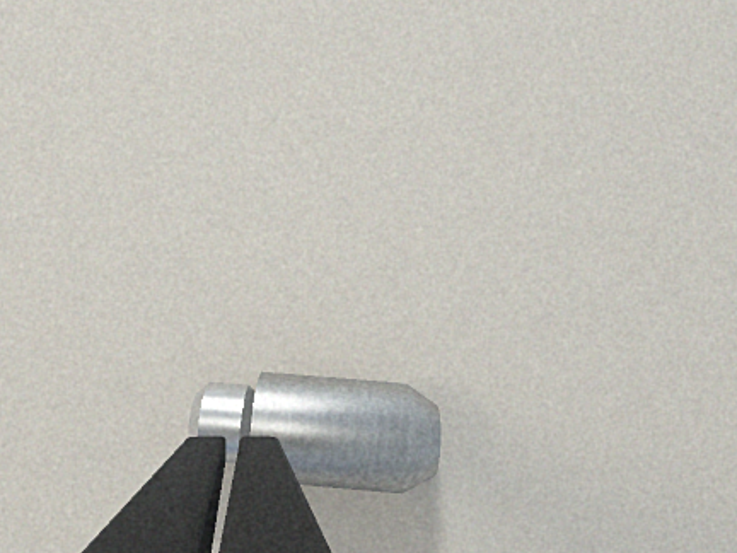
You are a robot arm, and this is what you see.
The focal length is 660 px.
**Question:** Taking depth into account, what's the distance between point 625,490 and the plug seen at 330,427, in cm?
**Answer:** Somewhere around 7.4 centimetres.

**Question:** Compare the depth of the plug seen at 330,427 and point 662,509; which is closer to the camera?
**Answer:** Going with the plug seen at 330,427.

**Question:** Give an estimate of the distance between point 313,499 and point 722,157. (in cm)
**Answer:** Straight line: 13.8 centimetres.

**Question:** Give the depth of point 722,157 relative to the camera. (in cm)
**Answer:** 18.1 centimetres or so.

